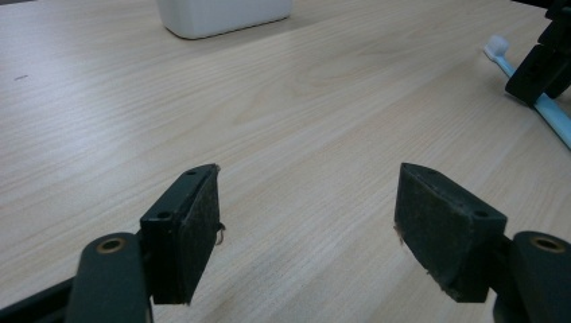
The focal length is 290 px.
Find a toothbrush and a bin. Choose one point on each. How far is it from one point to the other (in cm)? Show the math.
Toothbrush: pixel (543, 104), depth ≈ 22.5 cm
Bin: pixel (222, 16), depth ≈ 28.3 cm
Difference across the image ≈ 27.8 cm
Depth difference = 28.3 - 22.5 = 5.8 cm
Straight-line distance = √(difference across the image² + depth difference²) = √(27.8² + 5.8²) = 28.4 cm
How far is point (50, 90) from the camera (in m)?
0.209
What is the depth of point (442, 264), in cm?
7.5
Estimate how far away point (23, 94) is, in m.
0.204
